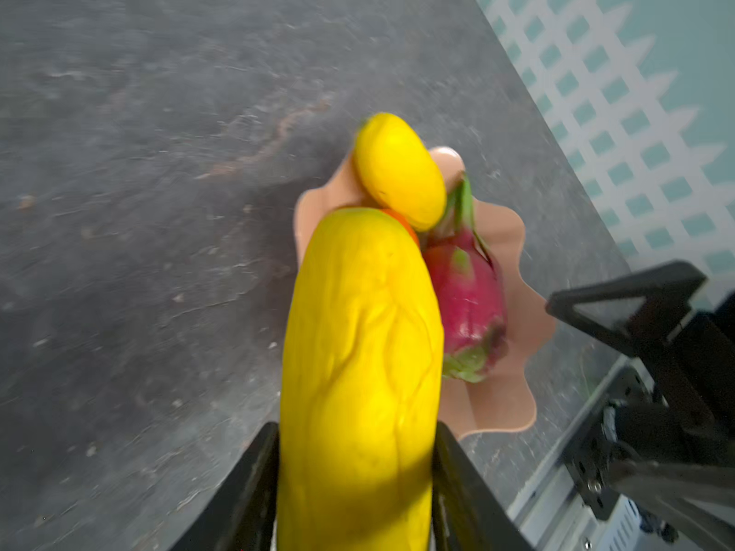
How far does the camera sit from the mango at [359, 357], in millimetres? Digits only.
71
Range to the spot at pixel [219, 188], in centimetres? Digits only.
25.9
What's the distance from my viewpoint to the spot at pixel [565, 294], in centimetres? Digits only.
20.8
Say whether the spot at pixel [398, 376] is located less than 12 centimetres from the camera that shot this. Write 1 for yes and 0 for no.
1
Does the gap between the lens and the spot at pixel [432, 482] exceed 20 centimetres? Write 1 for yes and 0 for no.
0
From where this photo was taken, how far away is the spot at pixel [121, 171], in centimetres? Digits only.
22.6
